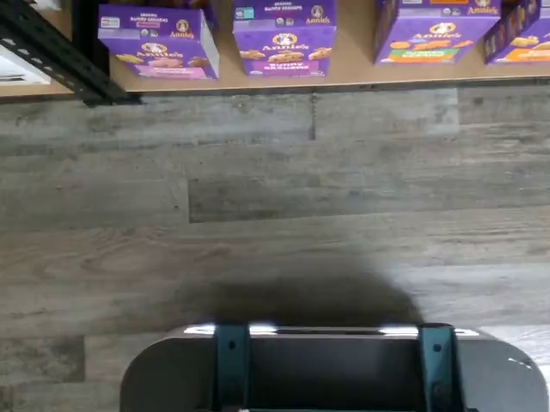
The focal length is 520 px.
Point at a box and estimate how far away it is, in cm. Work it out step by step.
Pixel: (284, 38)
Endpoints: (235, 38), (334, 38)
Size in the image = 334 - 235 = 99 px
Physical size ~ 13.9 cm
Distance = focal length * physical size / size in the image = 520 * 13.9 / 99 = 73.0 cm
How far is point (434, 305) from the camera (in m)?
0.933
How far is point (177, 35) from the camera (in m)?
0.696
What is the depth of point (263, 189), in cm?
95.5
